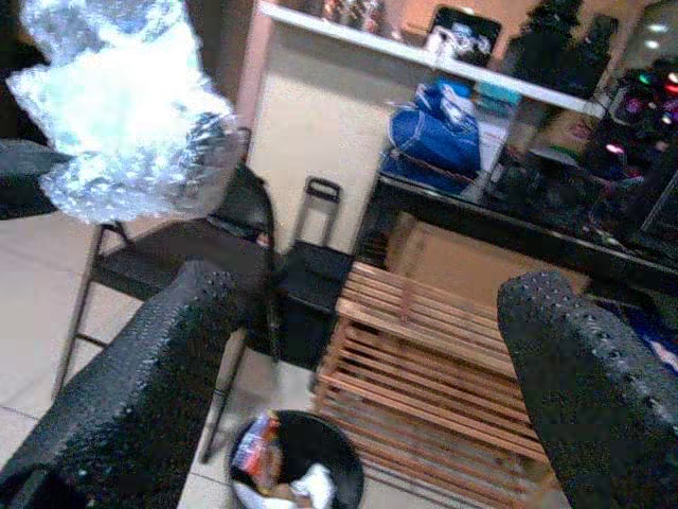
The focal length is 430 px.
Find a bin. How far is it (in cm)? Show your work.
Pixel: (298, 467)
Endpoints: (229, 459), (359, 459)
Apparent size = 359 − 229 = 130 px
Physical size ≈ 23.5 cm
Distance from the camera = focal length × physical size / apparent size = 430 × 23.5 / 130 = 77.7 cm
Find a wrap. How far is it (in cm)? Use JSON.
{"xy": [117, 128], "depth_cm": 16.3}
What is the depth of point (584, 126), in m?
1.293
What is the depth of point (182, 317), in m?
0.073
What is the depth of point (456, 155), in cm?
125.9
